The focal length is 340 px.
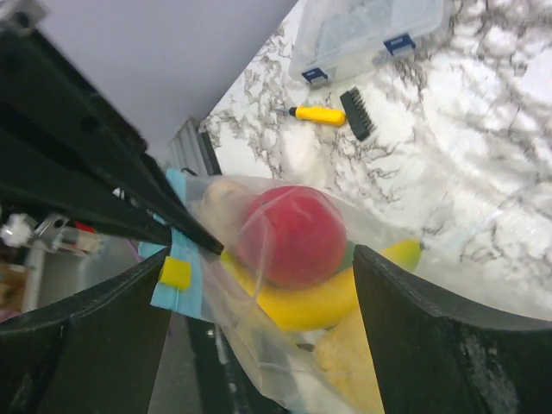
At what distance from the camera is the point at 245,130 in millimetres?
577

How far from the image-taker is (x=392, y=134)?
37.0 cm

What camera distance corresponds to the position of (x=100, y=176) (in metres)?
0.144

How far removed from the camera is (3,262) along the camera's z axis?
6.655 ft

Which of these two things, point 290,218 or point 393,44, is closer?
point 290,218

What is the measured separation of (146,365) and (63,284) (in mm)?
2502

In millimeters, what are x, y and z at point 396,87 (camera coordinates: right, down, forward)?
(135, -139, 386)

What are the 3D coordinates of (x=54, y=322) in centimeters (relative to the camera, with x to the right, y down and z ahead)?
(-4.7, 2.4, 7.1)

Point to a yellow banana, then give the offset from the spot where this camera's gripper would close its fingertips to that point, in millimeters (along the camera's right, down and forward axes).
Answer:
(332, 297), offset (42, 38, 73)

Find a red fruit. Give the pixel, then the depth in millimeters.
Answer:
[292,234], 214 millimeters

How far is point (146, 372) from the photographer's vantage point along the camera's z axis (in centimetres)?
10.9

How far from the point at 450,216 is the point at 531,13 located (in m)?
0.202

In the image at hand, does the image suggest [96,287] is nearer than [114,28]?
Yes

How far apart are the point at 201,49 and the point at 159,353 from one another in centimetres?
65.0

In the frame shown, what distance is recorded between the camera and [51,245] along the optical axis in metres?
0.798

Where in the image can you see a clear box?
[370,30]

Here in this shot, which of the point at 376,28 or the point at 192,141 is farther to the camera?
the point at 192,141

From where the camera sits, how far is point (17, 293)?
193.5 centimetres

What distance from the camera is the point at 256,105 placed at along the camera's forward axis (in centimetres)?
57.9

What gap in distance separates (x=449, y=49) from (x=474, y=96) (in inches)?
2.78
